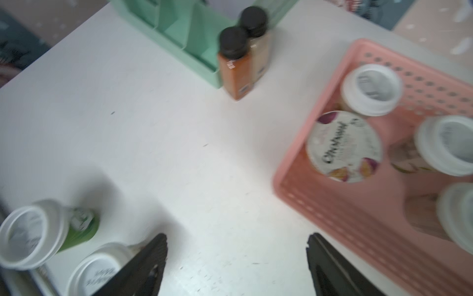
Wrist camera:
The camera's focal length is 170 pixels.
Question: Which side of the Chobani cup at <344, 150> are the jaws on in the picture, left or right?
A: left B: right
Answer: A

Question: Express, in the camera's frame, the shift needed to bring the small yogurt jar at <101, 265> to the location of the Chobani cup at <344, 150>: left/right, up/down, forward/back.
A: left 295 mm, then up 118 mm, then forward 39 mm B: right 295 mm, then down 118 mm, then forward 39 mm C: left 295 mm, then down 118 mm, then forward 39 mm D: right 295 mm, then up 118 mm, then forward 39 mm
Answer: D

